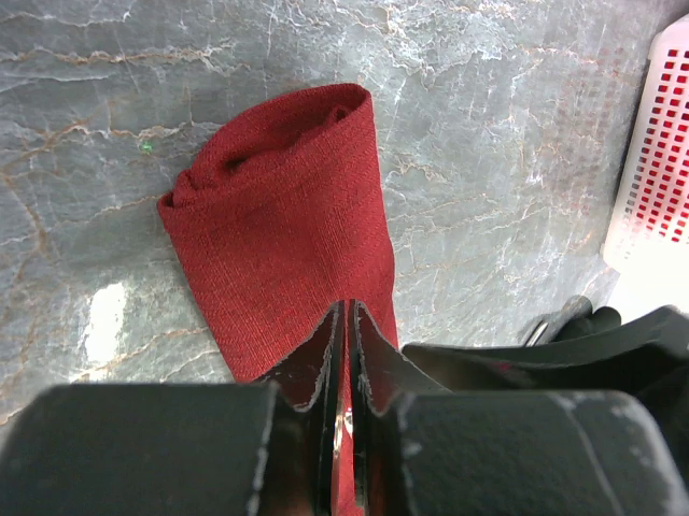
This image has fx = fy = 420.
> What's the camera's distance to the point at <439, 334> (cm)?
It's roughly 31.5 centimetres from the lens.
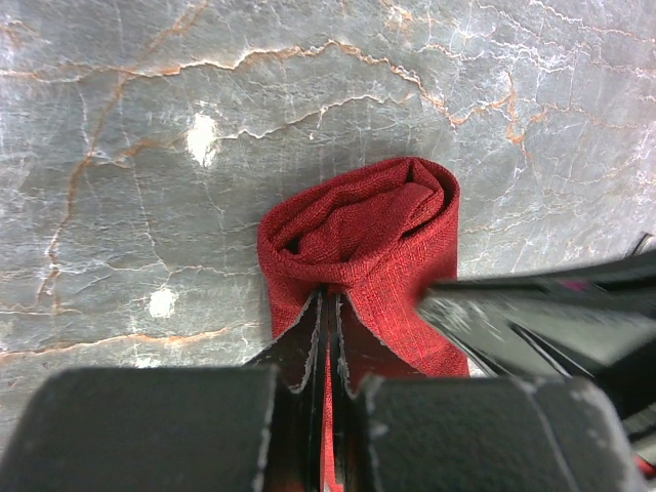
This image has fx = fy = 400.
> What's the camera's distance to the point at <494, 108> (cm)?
It's roughly 18.2 centimetres from the lens.
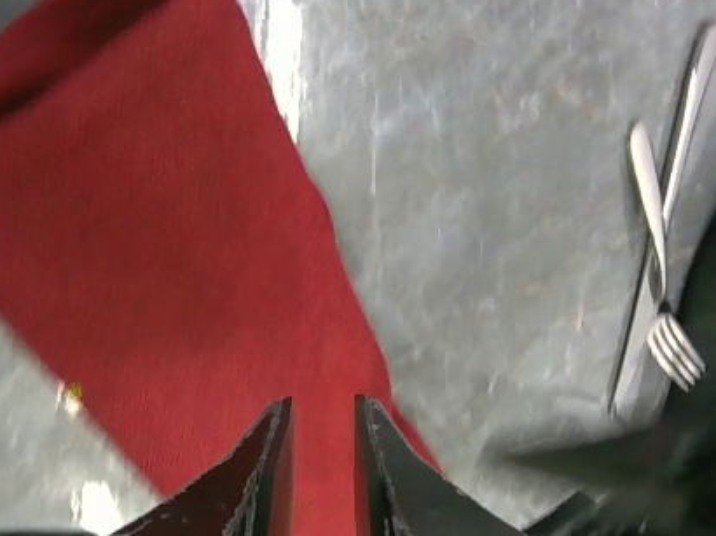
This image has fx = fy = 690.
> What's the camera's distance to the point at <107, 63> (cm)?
It's roughly 15.4 centimetres from the lens.
